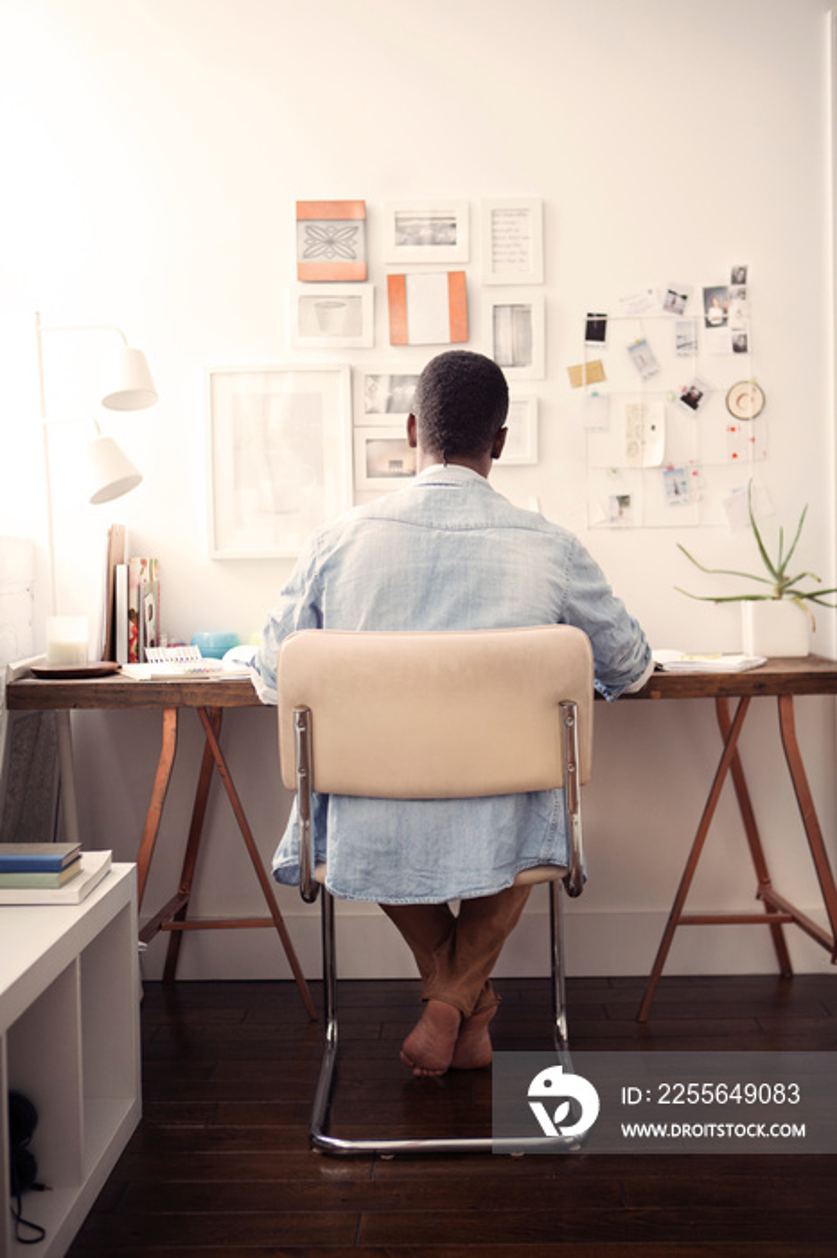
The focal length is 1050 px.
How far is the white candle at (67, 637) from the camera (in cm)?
236.2
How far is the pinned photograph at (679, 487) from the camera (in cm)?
264.1
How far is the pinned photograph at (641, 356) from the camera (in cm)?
262.7
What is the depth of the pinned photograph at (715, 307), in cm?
261.3
